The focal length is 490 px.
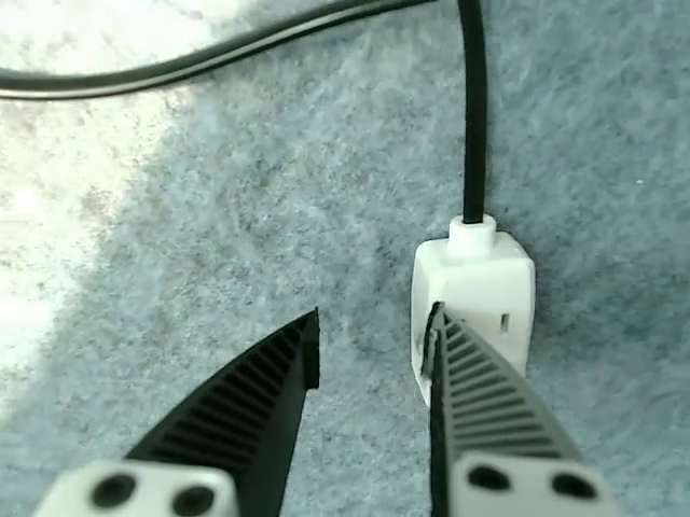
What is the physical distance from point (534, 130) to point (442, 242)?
0.036 m

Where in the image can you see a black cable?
[472, 108]

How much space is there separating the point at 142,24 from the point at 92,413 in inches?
5.12

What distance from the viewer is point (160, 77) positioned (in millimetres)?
108

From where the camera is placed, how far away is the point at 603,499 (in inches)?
2.77

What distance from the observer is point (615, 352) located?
16.0 cm

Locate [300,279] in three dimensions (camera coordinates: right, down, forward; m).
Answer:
(-0.013, 0.006, 0.141)

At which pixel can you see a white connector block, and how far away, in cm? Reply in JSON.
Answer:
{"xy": [474, 282], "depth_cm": 12.1}

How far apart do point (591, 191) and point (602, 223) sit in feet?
0.037

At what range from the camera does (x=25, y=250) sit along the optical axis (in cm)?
13.4

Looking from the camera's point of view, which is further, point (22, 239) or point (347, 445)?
point (347, 445)

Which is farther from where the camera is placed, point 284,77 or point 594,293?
point 594,293

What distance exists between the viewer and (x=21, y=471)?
0.613 ft

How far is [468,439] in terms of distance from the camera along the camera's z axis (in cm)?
8.4

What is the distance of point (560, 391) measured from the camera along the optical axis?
17.0 centimetres

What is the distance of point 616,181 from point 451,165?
44 mm

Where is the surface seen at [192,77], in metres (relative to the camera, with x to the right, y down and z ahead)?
(-0.034, -0.041, 0.110)

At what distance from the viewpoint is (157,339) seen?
15.2cm

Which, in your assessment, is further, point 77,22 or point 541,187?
point 541,187
